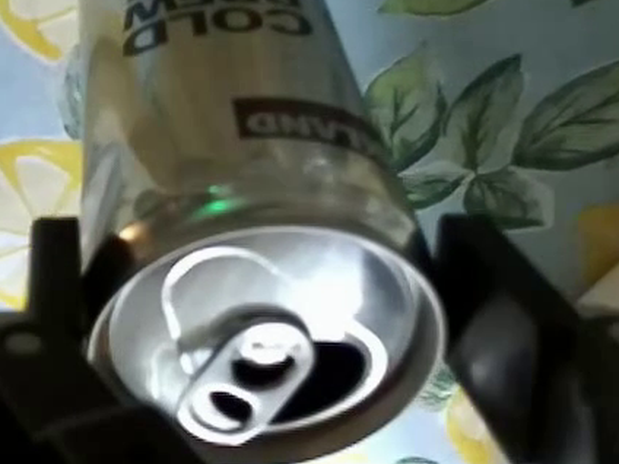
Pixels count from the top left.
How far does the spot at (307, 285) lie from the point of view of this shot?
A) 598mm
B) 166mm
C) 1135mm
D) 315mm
B

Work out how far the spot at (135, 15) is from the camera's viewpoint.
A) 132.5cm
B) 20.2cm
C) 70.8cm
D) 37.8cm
B

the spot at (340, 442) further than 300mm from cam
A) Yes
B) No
B

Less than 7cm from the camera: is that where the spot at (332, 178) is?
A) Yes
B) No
B

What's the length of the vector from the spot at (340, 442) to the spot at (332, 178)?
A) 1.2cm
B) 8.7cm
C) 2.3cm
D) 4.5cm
D

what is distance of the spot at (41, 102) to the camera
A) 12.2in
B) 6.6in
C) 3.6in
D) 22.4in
A

